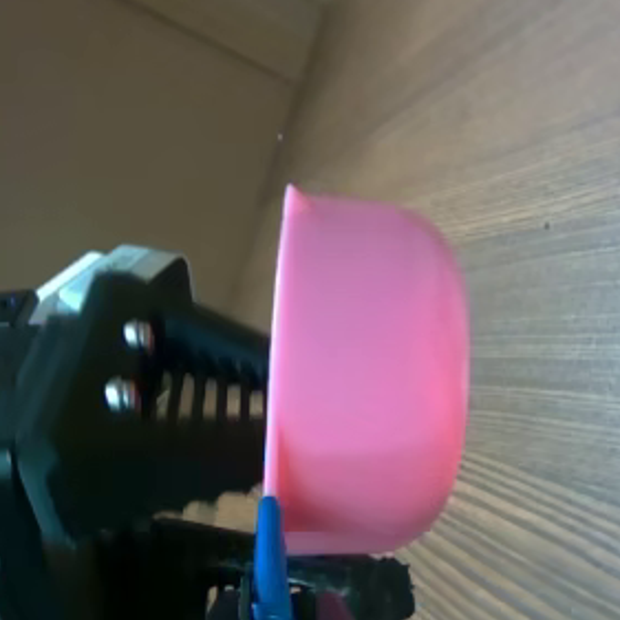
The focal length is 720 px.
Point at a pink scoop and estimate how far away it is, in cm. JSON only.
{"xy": [369, 338], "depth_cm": 11.2}
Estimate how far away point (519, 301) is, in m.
0.352
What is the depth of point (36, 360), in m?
0.141
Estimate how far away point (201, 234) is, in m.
0.864
